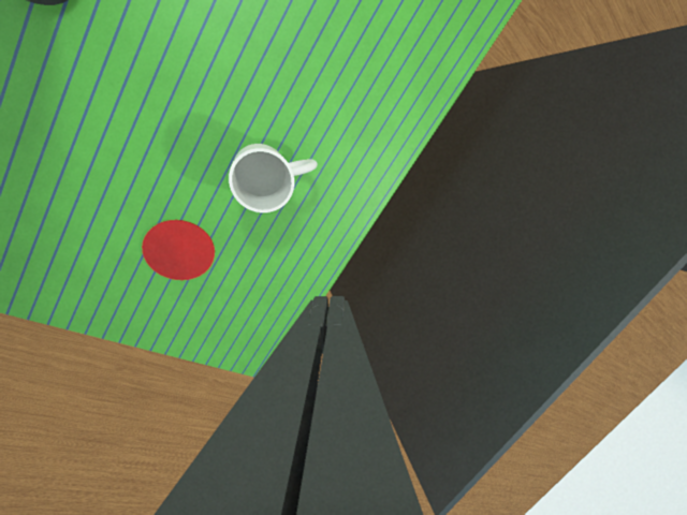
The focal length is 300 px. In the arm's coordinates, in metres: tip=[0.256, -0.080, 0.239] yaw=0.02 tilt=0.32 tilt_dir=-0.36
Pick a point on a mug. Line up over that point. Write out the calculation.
Mug: pixel (264, 177)
Going straight down, the gripper lands at: (275, 180)
Gap right in the picture ≈ -0.015 m
Gap up in the picture ≈ 0.004 m
Picture right, in the arm's axes = (cos(yaw), sin(yaw)) = (cos(0.02), sin(0.02)) = (1.000, 0.020)
Picture up, in the arm's axes = (-sin(yaw), cos(yaw)) = (-0.020, 1.000)
Move = gap right × picture right + gap up × picture up = -0.015 × (1.000, 0.020) + 0.004 × (-0.020, 1.000) = (-0.015, 0.004) m
Target = tip + move = (0.256, -0.080) + (-0.015, 0.004) = (0.241, -0.076) m
Distance to move = √((-0.015)² + 0.004²) = 0.016 m
Already lined up (within 0.02 m)? 0.016 < 0.02, so yes
